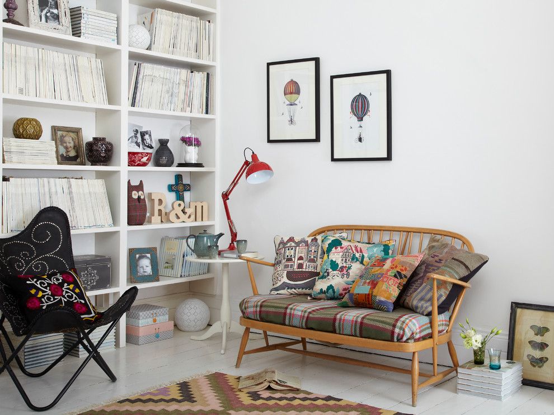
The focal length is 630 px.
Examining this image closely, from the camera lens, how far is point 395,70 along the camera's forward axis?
4109 mm

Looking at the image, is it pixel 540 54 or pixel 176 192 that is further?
pixel 176 192

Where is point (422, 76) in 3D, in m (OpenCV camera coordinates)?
(0.92, -0.83, 4.00)

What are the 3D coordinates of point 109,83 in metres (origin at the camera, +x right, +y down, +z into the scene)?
(-1.17, -0.87, 4.42)

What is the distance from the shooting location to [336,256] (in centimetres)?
386

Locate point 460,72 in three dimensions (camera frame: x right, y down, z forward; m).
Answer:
(1.12, -0.82, 3.85)

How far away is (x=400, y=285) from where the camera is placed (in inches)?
136

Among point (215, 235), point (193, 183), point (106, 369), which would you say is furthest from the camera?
point (193, 183)

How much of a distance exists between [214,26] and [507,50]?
2323 millimetres

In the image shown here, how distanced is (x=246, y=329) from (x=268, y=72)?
195 centimetres

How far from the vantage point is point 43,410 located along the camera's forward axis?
10.0 ft

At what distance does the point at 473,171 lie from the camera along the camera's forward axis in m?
3.81

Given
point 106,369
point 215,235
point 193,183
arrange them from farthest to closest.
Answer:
1. point 193,183
2. point 215,235
3. point 106,369

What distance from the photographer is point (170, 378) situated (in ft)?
11.8

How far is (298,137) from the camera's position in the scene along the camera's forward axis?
4.57m

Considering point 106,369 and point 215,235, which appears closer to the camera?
point 106,369

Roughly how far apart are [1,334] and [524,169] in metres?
3.28

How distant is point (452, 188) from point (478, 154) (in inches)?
10.1

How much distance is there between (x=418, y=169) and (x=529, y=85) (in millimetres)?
823

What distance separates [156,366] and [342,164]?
5.93 feet

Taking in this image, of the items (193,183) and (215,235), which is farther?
(193,183)

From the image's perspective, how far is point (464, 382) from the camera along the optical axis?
11.0 feet

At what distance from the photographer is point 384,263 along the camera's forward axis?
11.7ft
